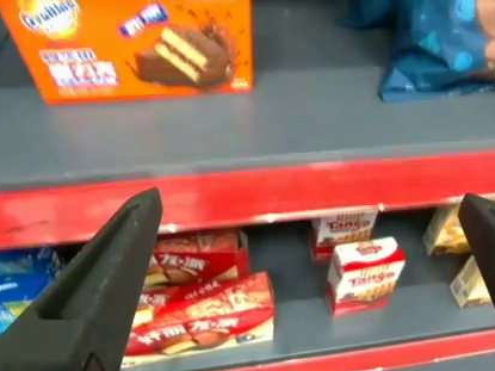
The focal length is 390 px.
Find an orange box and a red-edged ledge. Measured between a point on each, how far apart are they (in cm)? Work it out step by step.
Orange box: pixel (109, 49), depth ≈ 29.1 cm
Red-edged ledge: pixel (47, 215), depth ≈ 26.8 cm
Gap in the image plane ≈ 12.8 cm
Depth gap = 29.1 - 26.8 = 2.3 cm
Distance = √(gap in the image plane² + depth gap²) = √(12.8² + 2.3²) = 13.0 cm
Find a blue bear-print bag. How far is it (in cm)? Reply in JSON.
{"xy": [474, 45], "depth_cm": 30.2}
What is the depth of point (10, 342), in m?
0.07
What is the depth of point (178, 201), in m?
0.28
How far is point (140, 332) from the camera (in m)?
0.50
